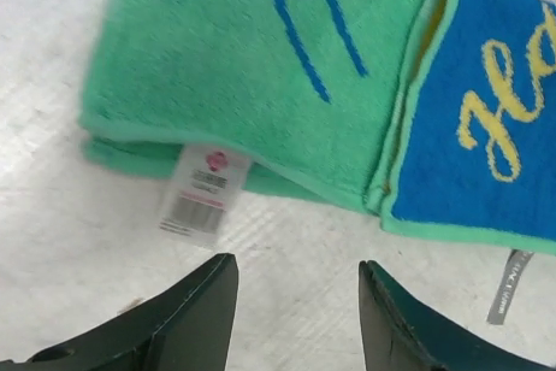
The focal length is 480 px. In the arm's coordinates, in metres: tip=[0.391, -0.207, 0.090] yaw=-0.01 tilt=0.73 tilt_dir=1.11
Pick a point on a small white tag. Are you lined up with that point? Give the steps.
Small white tag: pixel (211, 172)
Going straight down, the gripper lands at: (242, 212)
Error right in the picture ≈ -0.013 m
Error up in the picture ≈ 0.019 m
Picture right, in the arm's axes = (cos(yaw), sin(yaw)) = (cos(-0.01), sin(-0.01)) = (1.000, -0.010)
Picture up, in the arm's axes = (-sin(yaw), cos(yaw)) = (0.010, 1.000)
Move = error right × picture right + error up × picture up = -0.013 × (1.000, -0.010) + 0.019 × (0.010, 1.000) = (-0.013, 0.019) m
Goal = tip + move = (0.391, -0.207) + (-0.013, 0.019) = (0.378, -0.188) m
Distance to move = √((-0.013)² + 0.019²) = 0.023 m
Lined up (within 0.02 m)? 0.023 ≥ 0.02, so no
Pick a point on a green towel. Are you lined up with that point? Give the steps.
Green towel: pixel (256, 39)
Going straight down, the gripper lands at: (242, 212)
Error right in the picture ≈ 0.007 m
Error up in the picture ≈ 0.076 m
Picture right, in the arm's axes = (cos(yaw), sin(yaw)) = (cos(-0.01), sin(-0.01)) = (1.000, -0.010)
Picture up, in the arm's axes = (-sin(yaw), cos(yaw)) = (0.010, 1.000)
Move = error right × picture right + error up × picture up = 0.007 × (1.000, -0.010) + 0.076 × (0.010, 1.000) = (0.008, 0.076) m
Goal = tip + move = (0.391, -0.207) + (0.008, 0.076) = (0.399, -0.131) m
Distance to move = √(0.008² + 0.076²) = 0.076 m
Lined up (within 0.02 m)? 0.076 ≥ 0.02, so no
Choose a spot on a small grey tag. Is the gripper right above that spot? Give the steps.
Small grey tag: pixel (519, 259)
Going straight down, the gripper lands at: (242, 212)
Error right in the picture ≈ 0.172 m
Error up in the picture ≈ -0.045 m
Picture right, in the arm's axes = (cos(yaw), sin(yaw)) = (cos(-0.01), sin(-0.01)) = (1.000, -0.010)
Picture up, in the arm's axes = (-sin(yaw), cos(yaw)) = (0.010, 1.000)
Move = error right × picture right + error up × picture up = 0.172 × (1.000, -0.010) + (-0.045) × (0.010, 1.000) = (0.172, -0.047) m
Goal = tip + move = (0.391, -0.207) + (0.172, -0.047) = (0.563, -0.254) m
Distance to move = √(0.172² + (-0.047)²) = 0.178 m
Lined up (within 0.02 m)? 0.178 ≥ 0.02, so no
